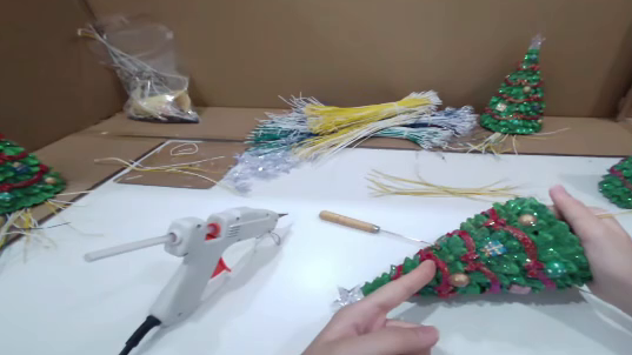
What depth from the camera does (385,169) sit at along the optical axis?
50.2cm

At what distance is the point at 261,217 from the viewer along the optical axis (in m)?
0.353

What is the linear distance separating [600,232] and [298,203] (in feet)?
0.999

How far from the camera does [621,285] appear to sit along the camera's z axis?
23.5cm

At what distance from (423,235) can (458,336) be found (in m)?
0.126

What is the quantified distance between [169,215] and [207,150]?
0.560 ft

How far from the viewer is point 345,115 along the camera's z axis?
59.0 centimetres

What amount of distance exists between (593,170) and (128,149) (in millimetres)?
694

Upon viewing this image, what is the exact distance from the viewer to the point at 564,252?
0.835ft

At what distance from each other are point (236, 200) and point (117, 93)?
0.473 metres

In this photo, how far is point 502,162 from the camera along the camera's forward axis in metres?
0.493

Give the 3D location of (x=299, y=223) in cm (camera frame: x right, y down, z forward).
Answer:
(-1.6, 6.7, 41.9)

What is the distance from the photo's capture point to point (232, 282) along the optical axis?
0.357m

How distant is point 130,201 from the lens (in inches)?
19.28

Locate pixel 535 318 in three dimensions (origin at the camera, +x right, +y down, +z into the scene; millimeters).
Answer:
(176, 150, 286)

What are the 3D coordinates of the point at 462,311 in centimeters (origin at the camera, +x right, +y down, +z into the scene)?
(12.1, 14.5, 29.9)

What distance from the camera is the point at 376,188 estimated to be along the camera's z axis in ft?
1.524

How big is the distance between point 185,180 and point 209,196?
0.061m
